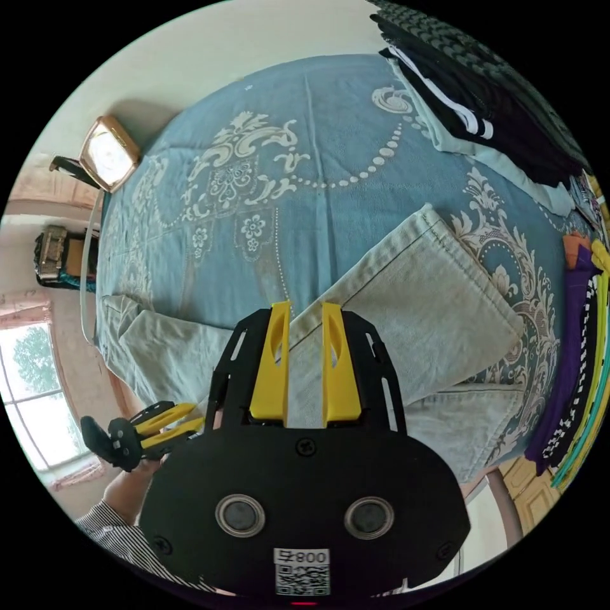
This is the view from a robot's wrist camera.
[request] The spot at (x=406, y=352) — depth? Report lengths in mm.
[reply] I'd estimate 192mm.
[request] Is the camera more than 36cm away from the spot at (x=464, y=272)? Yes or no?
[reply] No
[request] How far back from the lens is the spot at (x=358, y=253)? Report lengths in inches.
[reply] I'd say 8.1in.
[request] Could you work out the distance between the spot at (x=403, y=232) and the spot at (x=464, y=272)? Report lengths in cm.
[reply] Somewhere around 9.3cm.
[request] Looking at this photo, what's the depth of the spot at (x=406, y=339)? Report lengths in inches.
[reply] Maybe 7.7in.
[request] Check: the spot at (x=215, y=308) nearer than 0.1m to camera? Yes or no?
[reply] No
